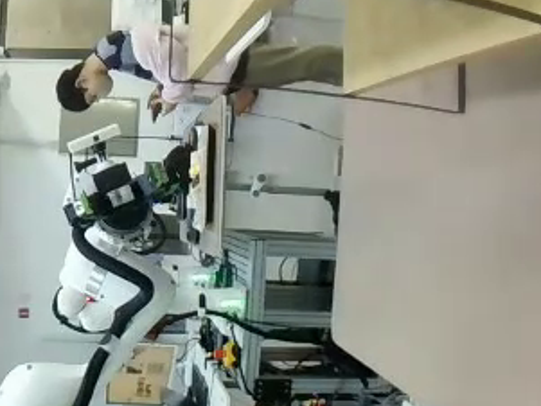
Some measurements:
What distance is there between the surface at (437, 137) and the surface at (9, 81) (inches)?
approx 219.2 inches
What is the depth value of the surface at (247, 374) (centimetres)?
241.0 centimetres, roughly.
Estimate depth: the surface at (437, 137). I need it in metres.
Roughly 0.841 metres from the viewpoint.
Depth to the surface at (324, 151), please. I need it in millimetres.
The depth is 3526 millimetres.
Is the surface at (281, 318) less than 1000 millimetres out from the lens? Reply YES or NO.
NO.
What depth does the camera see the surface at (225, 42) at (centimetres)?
I'd say 49.0 centimetres.
